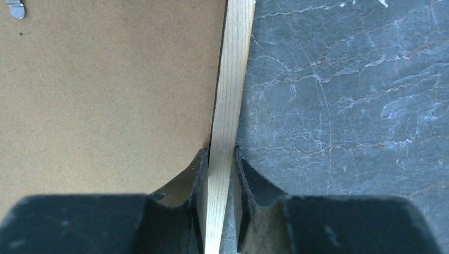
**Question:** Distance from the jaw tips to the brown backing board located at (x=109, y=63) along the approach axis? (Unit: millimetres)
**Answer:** Roughly 36 millimetres ahead of the tips.

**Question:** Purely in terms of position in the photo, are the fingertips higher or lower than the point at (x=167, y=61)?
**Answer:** In the photo, the fingertips appear lower than the point at (x=167, y=61).

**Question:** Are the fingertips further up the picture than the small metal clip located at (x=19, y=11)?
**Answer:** No.

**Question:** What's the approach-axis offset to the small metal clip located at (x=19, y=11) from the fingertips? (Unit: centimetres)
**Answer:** 5 centimetres forward.

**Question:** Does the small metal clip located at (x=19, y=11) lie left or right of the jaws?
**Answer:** Easy: left.

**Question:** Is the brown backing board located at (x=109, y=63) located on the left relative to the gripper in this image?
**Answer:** Yes.

